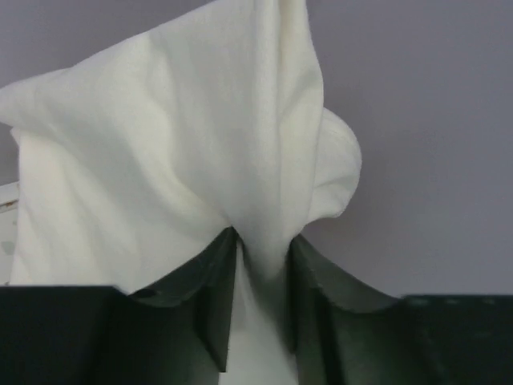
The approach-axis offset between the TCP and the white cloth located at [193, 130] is 4 cm.
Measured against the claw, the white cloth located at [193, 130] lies left.
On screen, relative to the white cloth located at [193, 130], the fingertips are lower.
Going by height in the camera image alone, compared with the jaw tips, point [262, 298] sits lower.
